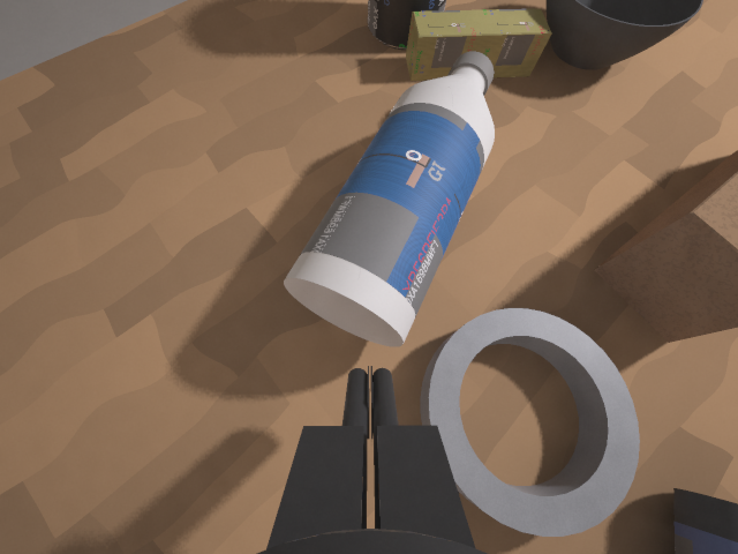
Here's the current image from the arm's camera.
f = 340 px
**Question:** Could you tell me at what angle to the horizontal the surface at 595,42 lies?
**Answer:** 65°

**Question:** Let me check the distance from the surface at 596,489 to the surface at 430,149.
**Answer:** 18.4 cm

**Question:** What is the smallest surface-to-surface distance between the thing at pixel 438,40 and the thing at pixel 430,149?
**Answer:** 2.8 cm

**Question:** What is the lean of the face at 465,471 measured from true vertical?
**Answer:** 90°

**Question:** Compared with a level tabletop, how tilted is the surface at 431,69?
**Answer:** 90°

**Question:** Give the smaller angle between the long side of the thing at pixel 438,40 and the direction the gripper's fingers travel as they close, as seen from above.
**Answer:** 6°

